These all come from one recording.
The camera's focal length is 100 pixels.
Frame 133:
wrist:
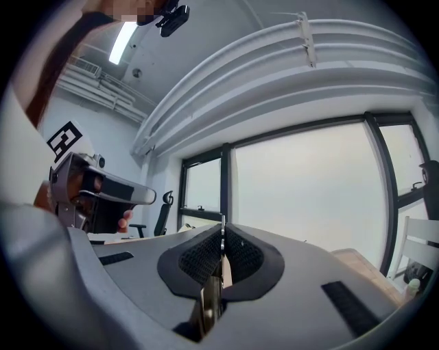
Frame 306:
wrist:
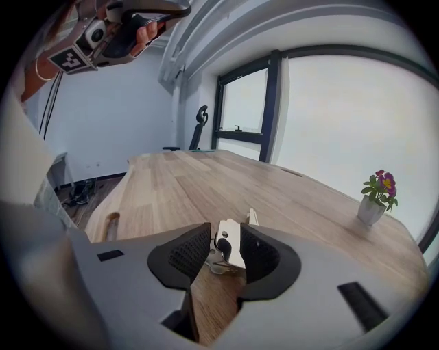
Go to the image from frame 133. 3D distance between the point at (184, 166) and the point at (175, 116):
0.9 meters
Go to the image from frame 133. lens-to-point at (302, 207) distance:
0.7 meters
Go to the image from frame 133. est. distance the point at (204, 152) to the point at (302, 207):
1.4 meters
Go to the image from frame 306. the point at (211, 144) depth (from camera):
1.6 meters
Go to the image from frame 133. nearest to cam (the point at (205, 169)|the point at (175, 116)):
the point at (175, 116)
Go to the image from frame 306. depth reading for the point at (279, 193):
0.3 meters
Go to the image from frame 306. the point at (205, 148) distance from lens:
1.5 meters
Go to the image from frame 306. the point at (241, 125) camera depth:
1.1 meters
